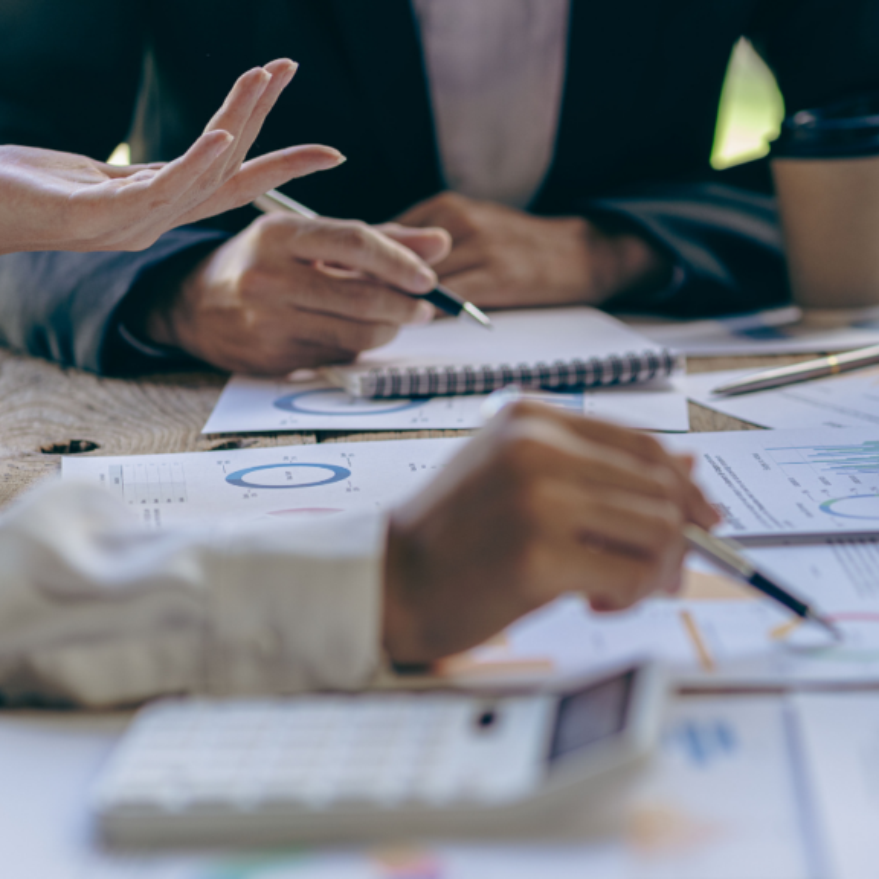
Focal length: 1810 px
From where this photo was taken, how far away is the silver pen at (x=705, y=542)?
58 centimetres

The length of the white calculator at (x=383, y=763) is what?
16 centimetres

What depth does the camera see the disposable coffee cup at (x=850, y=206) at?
99 centimetres

